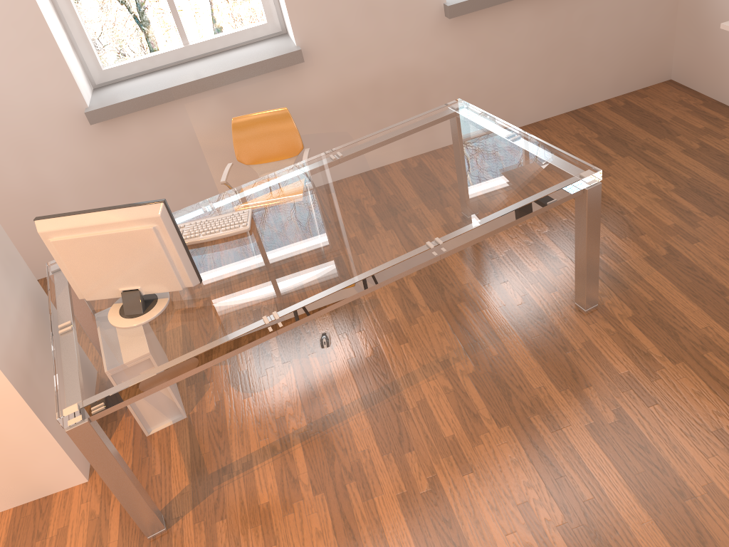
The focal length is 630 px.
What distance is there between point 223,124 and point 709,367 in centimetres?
305

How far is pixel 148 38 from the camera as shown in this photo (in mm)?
5580

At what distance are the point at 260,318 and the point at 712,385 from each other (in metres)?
1.82

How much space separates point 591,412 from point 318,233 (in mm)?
1332

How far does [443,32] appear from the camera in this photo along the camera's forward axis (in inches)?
161

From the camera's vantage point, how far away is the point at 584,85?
458cm

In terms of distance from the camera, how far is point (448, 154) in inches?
116

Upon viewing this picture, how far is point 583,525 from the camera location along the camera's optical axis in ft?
7.24

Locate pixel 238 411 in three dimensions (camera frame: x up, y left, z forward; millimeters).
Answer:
(-646, 589, 2962)

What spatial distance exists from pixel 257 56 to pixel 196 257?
176cm

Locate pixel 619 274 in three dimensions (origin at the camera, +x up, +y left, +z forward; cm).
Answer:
(-1, -128, 317)

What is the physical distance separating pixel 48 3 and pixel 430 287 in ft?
8.97

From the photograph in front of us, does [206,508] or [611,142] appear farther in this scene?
[611,142]

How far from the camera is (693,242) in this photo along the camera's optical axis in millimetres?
3254

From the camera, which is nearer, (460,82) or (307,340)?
(307,340)

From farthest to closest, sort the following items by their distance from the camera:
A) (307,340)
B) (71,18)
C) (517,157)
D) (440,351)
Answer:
(71,18)
(307,340)
(440,351)
(517,157)

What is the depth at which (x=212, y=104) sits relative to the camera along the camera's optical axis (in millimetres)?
3954

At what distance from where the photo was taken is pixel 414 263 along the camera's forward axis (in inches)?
94.3

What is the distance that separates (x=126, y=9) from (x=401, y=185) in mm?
3893

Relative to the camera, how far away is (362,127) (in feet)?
14.1

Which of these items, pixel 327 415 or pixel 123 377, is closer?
pixel 123 377

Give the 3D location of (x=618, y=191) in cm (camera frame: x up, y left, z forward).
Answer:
(48, -150, 374)

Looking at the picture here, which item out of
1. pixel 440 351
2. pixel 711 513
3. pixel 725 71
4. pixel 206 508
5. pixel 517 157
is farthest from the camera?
pixel 725 71
